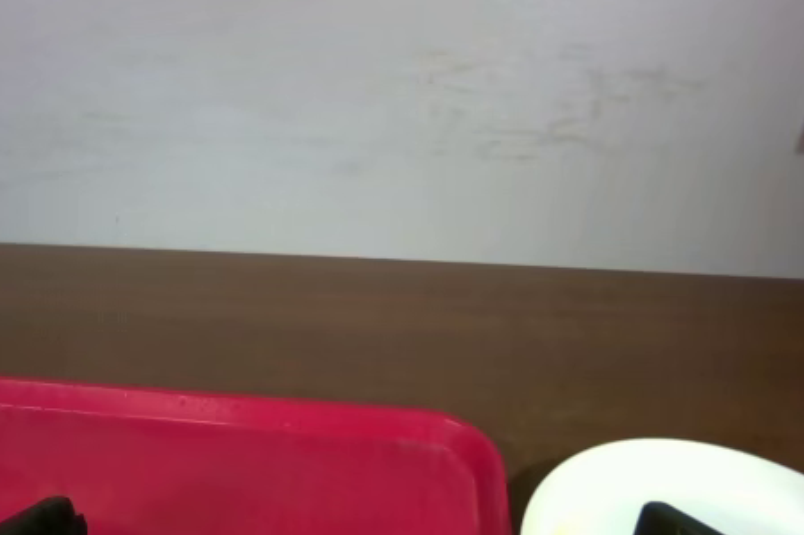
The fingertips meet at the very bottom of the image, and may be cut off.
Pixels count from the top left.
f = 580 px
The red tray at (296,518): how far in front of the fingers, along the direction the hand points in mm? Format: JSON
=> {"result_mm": 167}
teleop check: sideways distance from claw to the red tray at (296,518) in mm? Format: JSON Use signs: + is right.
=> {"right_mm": -32}
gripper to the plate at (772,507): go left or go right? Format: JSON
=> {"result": "right"}
